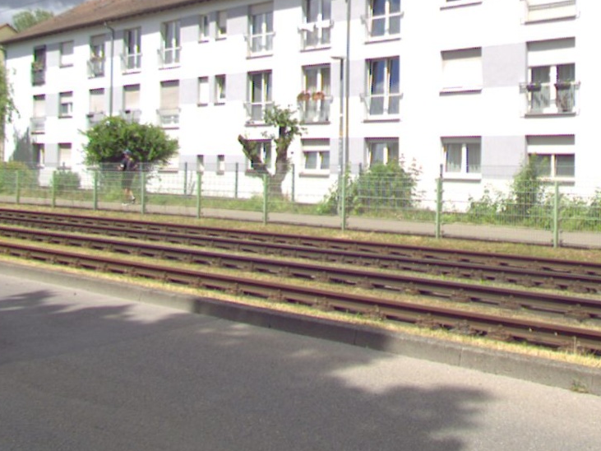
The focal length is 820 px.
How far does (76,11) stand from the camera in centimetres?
5453

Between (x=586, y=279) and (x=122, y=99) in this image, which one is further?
(x=122, y=99)

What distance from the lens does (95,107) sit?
43990 mm

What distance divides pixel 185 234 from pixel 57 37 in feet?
104

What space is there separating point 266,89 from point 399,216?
15.6 meters

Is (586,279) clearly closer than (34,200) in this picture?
Yes

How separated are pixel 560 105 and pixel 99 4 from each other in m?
37.8

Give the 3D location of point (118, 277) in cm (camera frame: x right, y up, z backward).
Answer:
(-253, -69, -1204)

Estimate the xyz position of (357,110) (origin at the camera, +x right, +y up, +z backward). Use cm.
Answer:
(205, 399, -2919)

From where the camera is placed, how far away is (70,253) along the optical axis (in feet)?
48.8

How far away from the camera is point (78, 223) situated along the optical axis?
22293 mm

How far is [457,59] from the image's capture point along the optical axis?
25992mm

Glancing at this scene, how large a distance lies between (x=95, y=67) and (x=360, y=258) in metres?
33.9

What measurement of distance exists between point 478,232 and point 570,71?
9221 millimetres

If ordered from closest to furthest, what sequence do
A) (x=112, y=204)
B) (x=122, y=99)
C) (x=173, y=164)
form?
(x=112, y=204)
(x=173, y=164)
(x=122, y=99)

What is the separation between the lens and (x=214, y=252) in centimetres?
1516

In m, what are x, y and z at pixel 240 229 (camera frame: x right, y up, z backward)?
(-1.34, -0.05, -19.20)

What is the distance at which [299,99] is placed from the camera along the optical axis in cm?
3120

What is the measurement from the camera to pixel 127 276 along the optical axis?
38.4 feet

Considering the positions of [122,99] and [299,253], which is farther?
[122,99]

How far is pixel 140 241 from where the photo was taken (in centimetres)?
1722

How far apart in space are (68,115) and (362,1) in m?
23.1

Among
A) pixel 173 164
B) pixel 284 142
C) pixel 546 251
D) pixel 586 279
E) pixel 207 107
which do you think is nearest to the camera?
pixel 586 279
